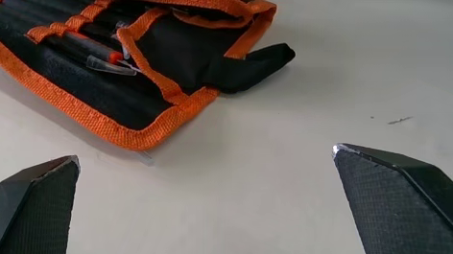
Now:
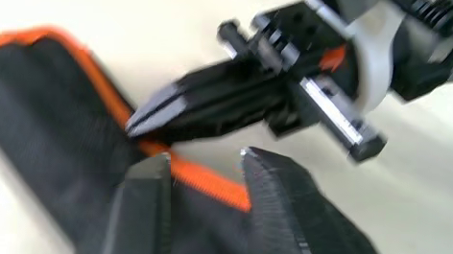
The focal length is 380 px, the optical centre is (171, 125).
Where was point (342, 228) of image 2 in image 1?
on the gripper
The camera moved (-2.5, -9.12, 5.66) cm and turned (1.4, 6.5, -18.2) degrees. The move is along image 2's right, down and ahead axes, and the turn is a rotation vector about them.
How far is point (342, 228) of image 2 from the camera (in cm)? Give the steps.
Match in image 1: it moves with the camera, so can't triangulate
Estimated depth ≈ 6.5 cm
